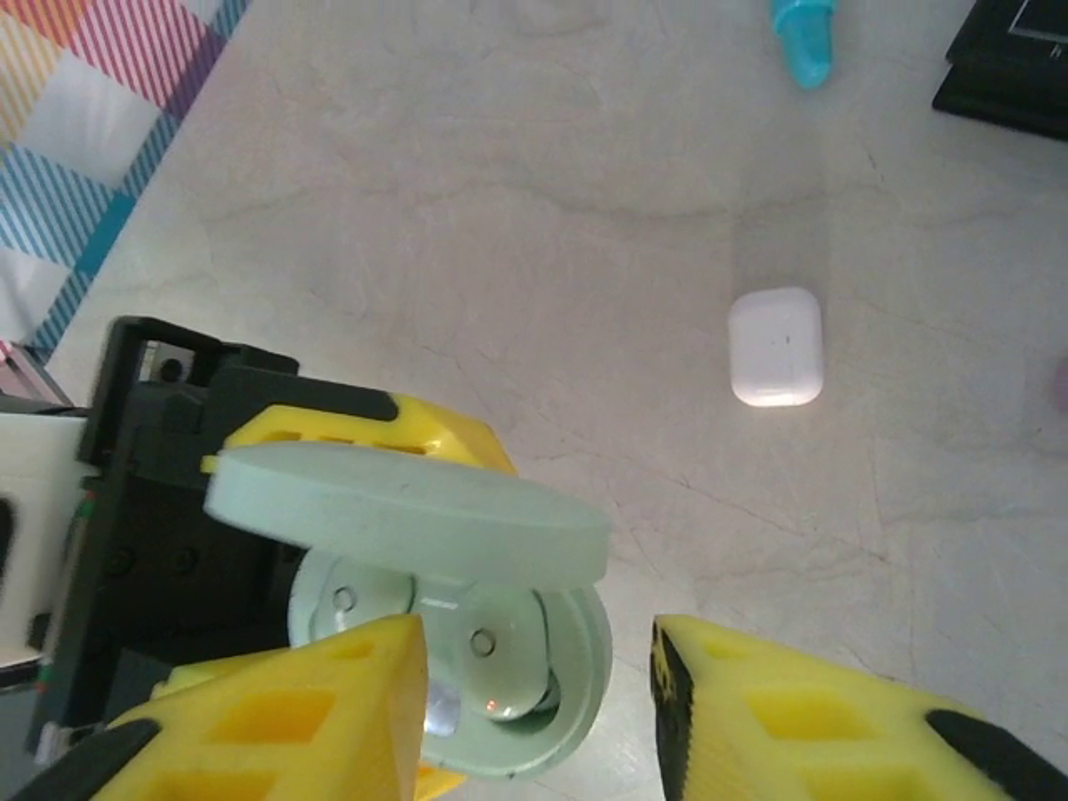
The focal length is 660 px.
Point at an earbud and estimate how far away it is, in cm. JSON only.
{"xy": [503, 649], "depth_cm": 10.2}
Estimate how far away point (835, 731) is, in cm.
6.8
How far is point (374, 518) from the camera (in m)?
0.079
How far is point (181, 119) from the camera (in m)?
0.617
